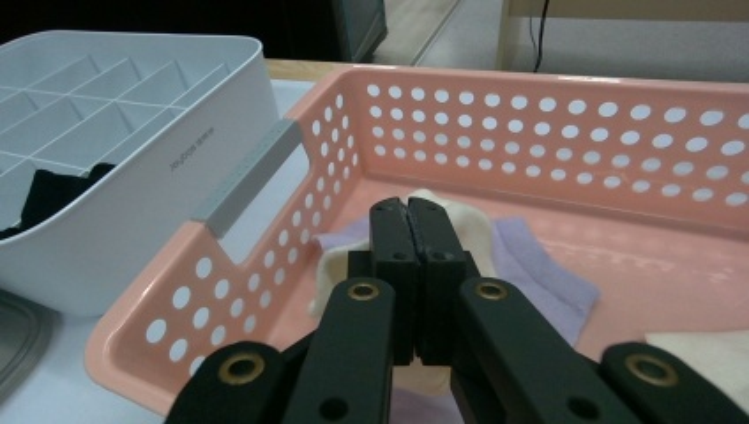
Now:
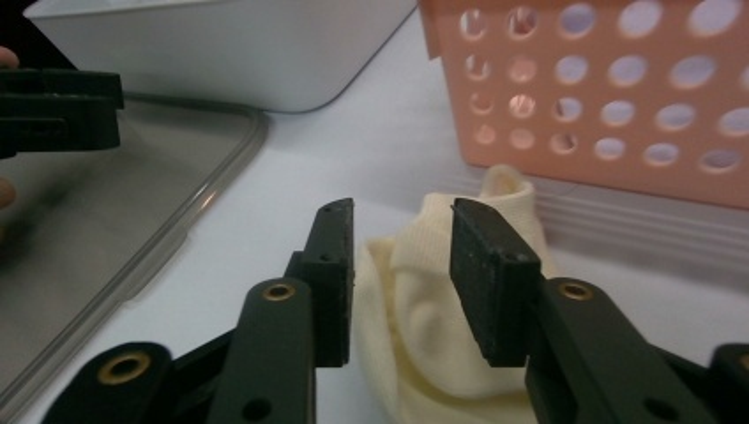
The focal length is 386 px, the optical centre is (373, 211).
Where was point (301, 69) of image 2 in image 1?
[79, 291]
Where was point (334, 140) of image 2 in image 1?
hidden
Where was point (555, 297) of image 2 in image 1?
on the gripper
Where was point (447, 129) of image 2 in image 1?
hidden
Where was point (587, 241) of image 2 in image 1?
out of view
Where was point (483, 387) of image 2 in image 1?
out of view
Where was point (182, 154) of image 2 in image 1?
out of view
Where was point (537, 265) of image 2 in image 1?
on the gripper
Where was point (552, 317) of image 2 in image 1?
on the gripper
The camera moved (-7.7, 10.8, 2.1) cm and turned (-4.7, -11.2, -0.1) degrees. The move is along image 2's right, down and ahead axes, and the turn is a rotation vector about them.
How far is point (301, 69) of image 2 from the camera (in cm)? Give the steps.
Match in image 1: (79, 291)
Lens distortion: small
Without the rotation = (79, 291) rotated by (4.7, 11.2, 0.1) degrees = (187, 251)
Shift in y = 251 - 69 = 182 px
Pixels from centre = 251 - 211 = 40 px
Depth = (focal length * move down - pixels from centre * move ahead) / shift = (386 * 10.8 - 40 * 2.1) / 182 = (4168.8 - 84) / 182 = 4084.8 / 182 = 22.4 cm
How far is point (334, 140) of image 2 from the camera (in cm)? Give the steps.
Match in image 1: hidden, so can't triangulate
Depth by eye: about 22.0 cm
